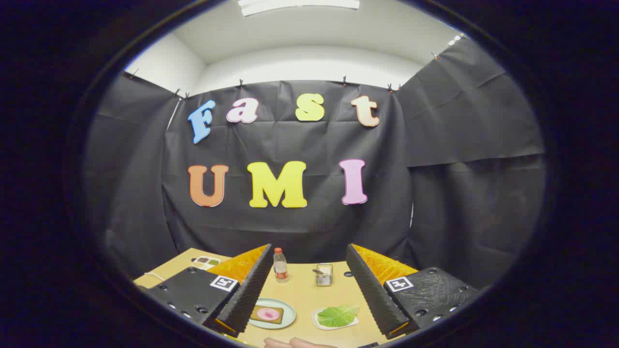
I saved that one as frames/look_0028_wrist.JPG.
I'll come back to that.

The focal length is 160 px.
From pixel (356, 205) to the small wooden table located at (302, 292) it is 66.5 cm.
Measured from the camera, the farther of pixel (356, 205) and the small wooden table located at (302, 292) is pixel (356, 205).
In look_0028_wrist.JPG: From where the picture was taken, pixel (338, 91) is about 98.2 cm away.
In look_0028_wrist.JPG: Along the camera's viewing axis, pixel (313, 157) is 94.4 cm out.
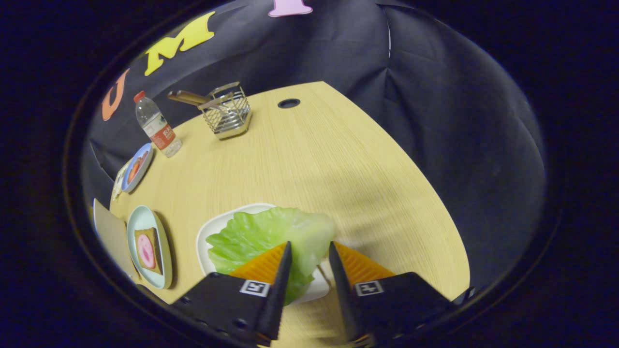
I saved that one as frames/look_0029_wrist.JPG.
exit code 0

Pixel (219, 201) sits 19.2 cm from the camera.
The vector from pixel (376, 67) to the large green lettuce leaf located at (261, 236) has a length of 77.6 cm.
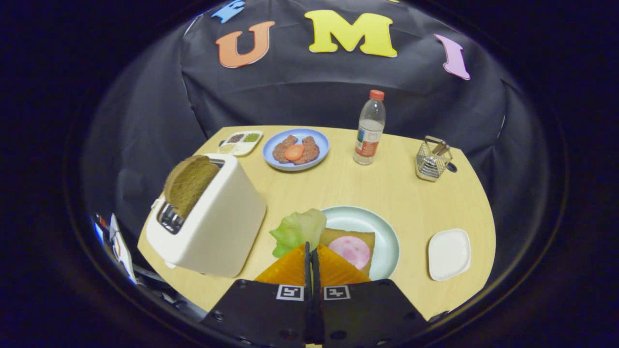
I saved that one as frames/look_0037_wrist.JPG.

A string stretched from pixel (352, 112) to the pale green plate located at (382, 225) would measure 55.8 cm.
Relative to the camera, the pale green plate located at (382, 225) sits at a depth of 26.4 cm.
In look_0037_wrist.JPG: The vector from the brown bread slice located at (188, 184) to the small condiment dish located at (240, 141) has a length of 40.6 cm.
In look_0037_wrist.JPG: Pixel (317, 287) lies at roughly 6.8 cm from the camera.
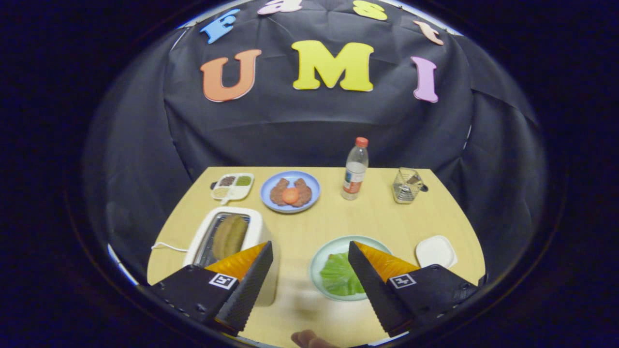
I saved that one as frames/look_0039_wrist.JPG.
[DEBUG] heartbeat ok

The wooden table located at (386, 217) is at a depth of 43.7 cm.
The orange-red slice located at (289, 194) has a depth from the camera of 49.3 cm.
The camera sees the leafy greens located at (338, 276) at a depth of 26.6 cm.
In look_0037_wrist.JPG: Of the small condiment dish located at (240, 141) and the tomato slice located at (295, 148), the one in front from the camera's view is the tomato slice.
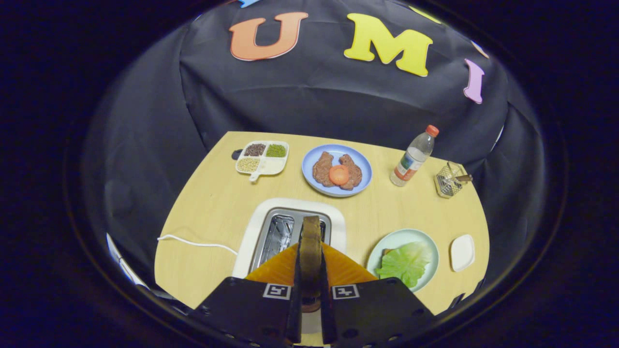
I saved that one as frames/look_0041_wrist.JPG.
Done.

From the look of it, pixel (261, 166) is 43.6 cm from the camera.
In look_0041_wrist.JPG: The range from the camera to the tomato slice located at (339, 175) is 42.0 cm.
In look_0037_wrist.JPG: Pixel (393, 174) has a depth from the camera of 39.7 cm.
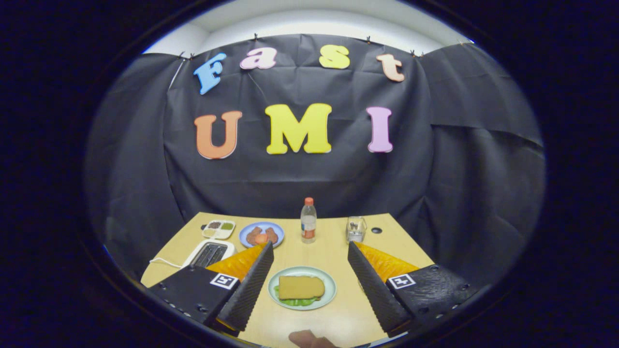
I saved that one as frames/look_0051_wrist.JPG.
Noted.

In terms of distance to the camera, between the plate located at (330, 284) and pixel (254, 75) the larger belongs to pixel (254, 75).
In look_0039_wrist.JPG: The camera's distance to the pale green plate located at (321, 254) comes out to 32.6 cm.
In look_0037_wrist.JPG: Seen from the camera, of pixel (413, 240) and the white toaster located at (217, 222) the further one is pixel (413, 240).
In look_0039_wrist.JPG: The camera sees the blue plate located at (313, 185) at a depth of 54.9 cm.
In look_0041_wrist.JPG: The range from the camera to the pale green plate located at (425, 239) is 28.4 cm.
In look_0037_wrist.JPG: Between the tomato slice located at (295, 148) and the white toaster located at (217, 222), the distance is 33.0 cm.
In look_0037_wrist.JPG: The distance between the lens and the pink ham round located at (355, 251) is 22.4 cm.
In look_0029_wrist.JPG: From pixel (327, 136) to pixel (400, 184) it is 14.4 cm.
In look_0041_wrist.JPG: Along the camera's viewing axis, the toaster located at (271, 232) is 18.2 cm out.
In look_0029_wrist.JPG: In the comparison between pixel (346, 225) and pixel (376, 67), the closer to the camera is pixel (346, 225).
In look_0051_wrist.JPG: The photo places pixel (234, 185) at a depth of 83.2 cm.
